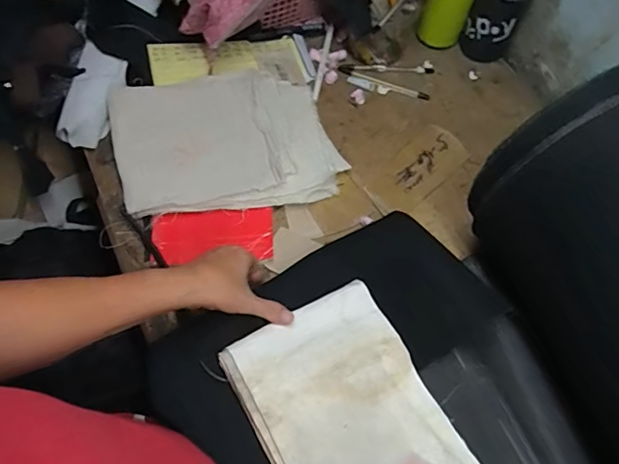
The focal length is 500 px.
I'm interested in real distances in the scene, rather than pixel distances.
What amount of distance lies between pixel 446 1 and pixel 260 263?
0.45 meters

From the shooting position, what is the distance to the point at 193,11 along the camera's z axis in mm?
623

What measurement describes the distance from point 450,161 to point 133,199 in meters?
0.41

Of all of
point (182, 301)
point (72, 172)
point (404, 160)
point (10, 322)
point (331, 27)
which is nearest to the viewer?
point (10, 322)

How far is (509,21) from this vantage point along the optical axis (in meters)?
0.69

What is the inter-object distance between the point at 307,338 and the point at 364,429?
0.10 meters

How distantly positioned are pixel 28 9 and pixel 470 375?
715 mm

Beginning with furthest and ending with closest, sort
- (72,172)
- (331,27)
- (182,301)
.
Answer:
(72,172) → (331,27) → (182,301)

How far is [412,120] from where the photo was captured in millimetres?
708

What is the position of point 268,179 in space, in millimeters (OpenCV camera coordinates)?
(-53, -64, 611)

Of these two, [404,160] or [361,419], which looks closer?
[361,419]

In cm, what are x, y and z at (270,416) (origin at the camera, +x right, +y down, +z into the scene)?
(-3.7, 17.2, 45.6)

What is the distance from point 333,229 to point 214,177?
16.2cm

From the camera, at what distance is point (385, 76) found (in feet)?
2.43

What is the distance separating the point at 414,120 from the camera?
0.71 metres

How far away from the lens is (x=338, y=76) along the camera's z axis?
73.5 centimetres

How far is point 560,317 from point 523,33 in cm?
43.6

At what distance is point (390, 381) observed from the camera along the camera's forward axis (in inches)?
19.61

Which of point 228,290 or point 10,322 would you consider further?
point 228,290

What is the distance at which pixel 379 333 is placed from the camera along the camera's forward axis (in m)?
0.51

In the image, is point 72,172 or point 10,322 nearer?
point 10,322

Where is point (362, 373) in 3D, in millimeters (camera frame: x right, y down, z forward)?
(51, 140, 493)

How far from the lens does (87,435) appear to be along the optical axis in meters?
0.27
